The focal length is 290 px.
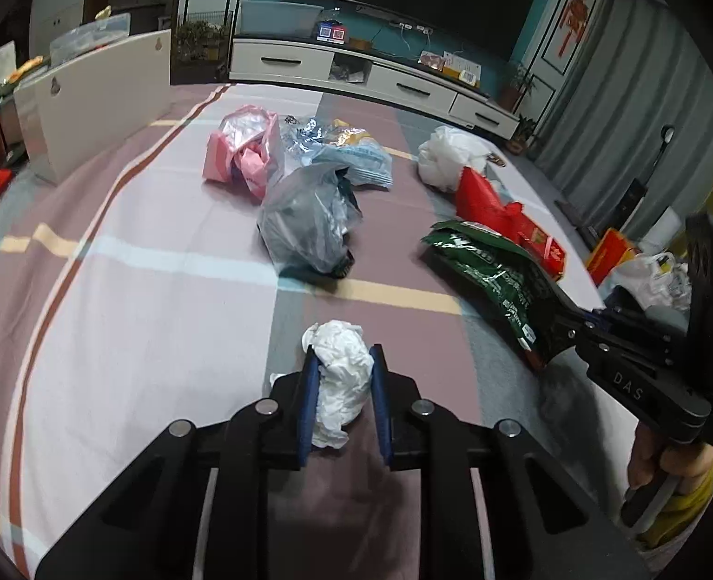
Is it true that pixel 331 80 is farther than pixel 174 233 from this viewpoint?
Yes

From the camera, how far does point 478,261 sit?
17.8 centimetres

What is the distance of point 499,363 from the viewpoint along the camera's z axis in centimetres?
17.0

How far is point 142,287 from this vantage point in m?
0.129

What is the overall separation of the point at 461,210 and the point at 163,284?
228 millimetres

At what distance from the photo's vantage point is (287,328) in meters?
0.145

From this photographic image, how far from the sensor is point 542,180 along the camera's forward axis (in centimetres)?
185.5

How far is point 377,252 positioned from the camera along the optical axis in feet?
0.642

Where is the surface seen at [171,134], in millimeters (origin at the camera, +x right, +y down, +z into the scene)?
(-193, -163, 221)

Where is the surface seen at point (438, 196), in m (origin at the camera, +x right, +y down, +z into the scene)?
(0.083, -0.093, 0.267)

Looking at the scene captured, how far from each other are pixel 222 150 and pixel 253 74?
1639 millimetres

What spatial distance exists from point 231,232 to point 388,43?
197.5cm

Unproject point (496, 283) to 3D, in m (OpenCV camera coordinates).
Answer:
(0.093, -0.004, 0.173)

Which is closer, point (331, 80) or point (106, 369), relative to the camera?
point (106, 369)

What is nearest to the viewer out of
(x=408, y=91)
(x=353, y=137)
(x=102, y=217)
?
(x=102, y=217)

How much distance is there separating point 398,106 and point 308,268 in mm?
1819

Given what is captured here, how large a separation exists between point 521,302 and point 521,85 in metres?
2.387

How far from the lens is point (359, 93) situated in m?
1.432

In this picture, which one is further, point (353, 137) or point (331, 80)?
point (331, 80)

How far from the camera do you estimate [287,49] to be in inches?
44.47

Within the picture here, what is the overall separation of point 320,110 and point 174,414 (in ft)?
1.245

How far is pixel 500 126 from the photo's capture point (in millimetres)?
1657

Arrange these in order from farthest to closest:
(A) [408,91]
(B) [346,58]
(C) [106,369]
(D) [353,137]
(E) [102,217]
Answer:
(A) [408,91], (B) [346,58], (D) [353,137], (E) [102,217], (C) [106,369]
